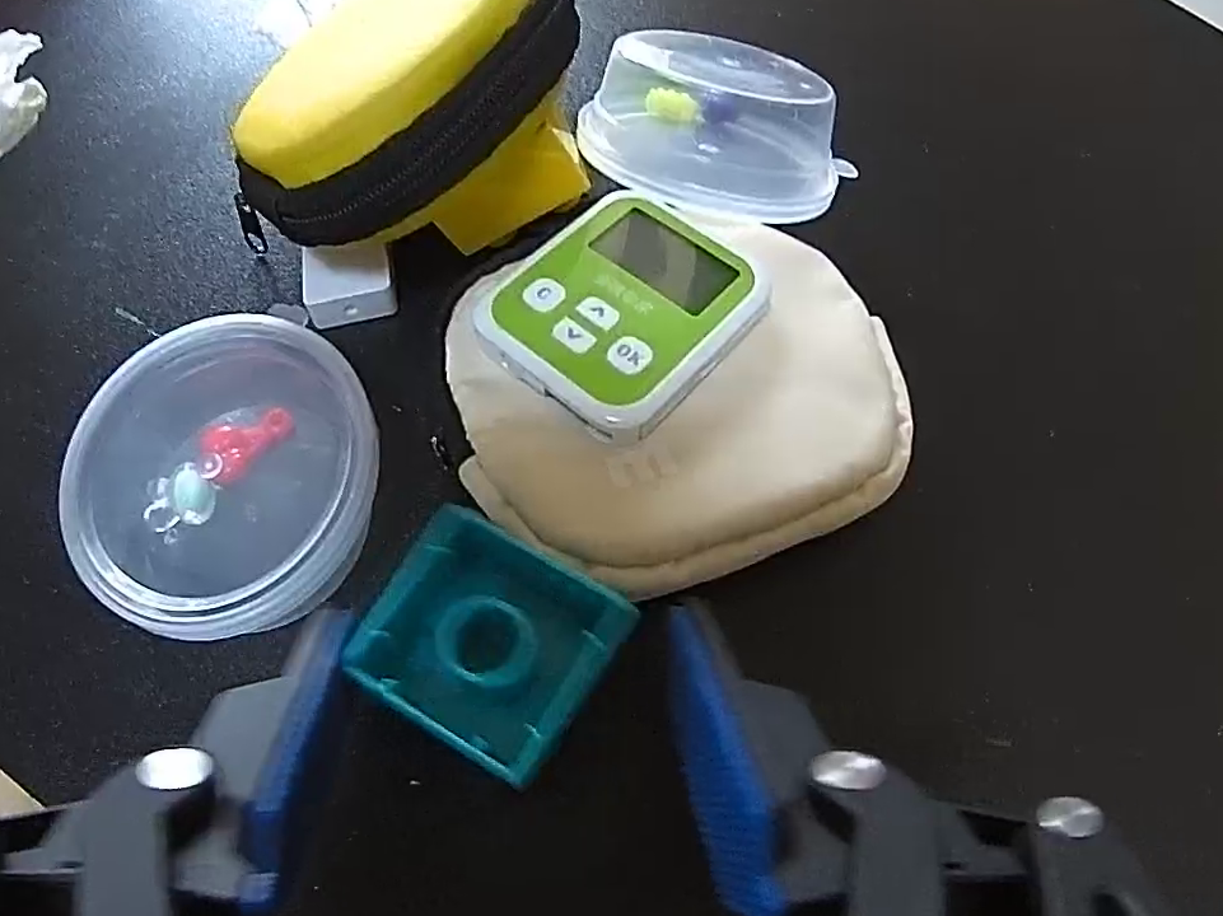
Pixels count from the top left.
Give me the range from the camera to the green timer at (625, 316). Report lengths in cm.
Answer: 13.4 cm
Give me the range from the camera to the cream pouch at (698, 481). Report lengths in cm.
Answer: 12.3 cm
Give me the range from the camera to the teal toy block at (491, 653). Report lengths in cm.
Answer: 11.5 cm
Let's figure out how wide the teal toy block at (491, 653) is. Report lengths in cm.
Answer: 3.4 cm
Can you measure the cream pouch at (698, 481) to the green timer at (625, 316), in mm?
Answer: 31 mm
